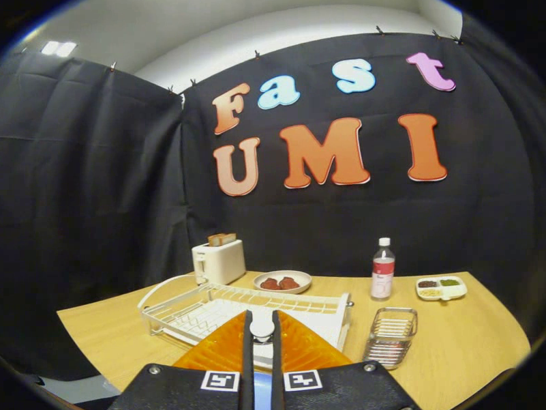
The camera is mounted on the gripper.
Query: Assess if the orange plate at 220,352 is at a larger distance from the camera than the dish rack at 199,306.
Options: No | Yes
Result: No
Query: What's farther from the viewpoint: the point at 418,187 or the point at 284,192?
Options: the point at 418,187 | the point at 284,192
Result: the point at 284,192
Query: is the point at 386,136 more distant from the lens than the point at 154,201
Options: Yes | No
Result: No
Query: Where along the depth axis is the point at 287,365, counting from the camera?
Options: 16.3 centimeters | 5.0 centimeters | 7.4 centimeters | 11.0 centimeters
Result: 7.4 centimeters
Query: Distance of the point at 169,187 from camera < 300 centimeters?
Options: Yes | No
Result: Yes
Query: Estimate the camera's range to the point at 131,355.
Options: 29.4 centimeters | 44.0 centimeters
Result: 29.4 centimeters
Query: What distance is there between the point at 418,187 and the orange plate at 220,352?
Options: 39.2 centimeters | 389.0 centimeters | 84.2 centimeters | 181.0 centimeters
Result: 84.2 centimeters
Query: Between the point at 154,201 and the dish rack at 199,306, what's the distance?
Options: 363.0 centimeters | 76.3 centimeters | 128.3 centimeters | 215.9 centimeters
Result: 76.3 centimeters
